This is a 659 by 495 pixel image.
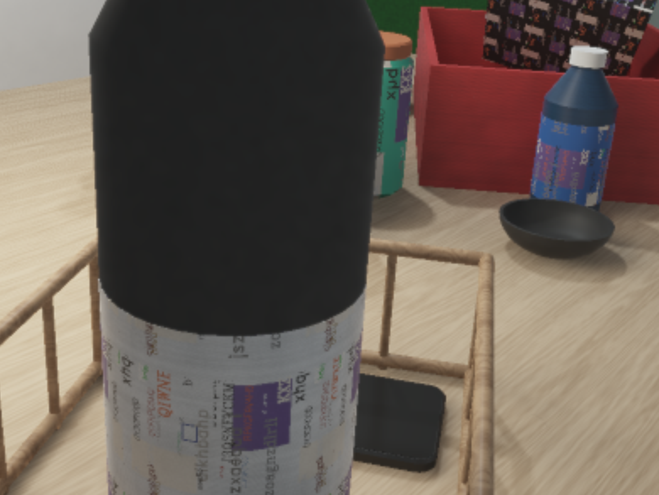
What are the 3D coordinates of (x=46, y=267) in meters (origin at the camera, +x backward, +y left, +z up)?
(-0.623, 0.208, -0.015)

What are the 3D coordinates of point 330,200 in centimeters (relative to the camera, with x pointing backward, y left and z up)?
(-23.8, 0.0, 1.3)

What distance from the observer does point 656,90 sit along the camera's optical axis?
0.779 meters

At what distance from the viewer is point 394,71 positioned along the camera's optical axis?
0.742 m

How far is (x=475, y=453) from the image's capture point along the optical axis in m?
0.318

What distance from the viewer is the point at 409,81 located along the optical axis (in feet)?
2.502

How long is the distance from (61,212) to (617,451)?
1.583ft

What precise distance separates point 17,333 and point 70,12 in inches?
28.00

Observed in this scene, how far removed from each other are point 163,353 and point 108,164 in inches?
2.25

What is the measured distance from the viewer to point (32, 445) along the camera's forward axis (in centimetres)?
42.3

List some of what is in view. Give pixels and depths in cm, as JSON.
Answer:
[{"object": "bowl", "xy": [556, 225], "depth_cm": 73.4}, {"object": "bottle", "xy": [577, 132], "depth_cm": 73.5}]

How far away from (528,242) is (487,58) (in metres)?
0.511

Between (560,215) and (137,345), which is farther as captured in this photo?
(560,215)

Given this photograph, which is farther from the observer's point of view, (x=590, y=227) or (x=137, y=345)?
(x=590, y=227)

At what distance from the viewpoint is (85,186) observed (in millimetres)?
780

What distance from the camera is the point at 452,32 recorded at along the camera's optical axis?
115.4cm

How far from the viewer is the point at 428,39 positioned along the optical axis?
2.989 feet
